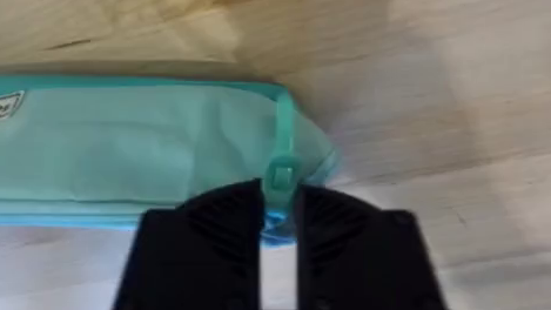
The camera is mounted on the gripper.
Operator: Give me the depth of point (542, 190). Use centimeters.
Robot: That's 30.1 centimeters.
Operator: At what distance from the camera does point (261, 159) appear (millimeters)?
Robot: It's roughly 221 millimeters from the lens.
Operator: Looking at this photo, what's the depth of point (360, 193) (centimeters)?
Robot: 30.3 centimeters, roughly.
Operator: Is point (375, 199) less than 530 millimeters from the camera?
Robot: Yes.
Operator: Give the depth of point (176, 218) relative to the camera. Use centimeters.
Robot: 14.1 centimeters, roughly.
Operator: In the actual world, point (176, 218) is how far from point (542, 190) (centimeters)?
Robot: About 27.2 centimeters.
